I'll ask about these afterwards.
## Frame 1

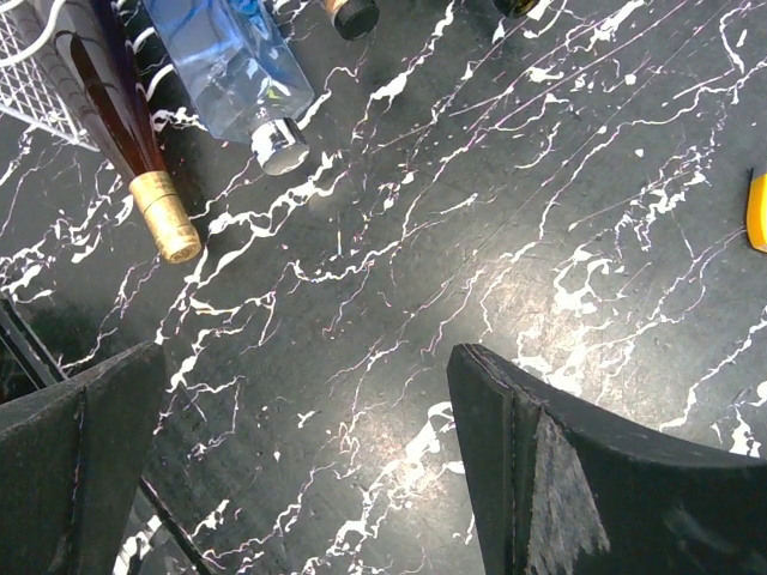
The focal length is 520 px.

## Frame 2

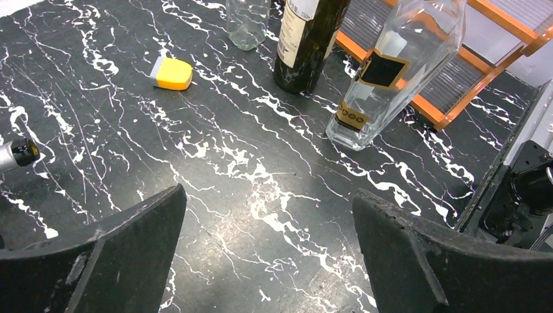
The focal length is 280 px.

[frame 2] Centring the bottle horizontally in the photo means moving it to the left.
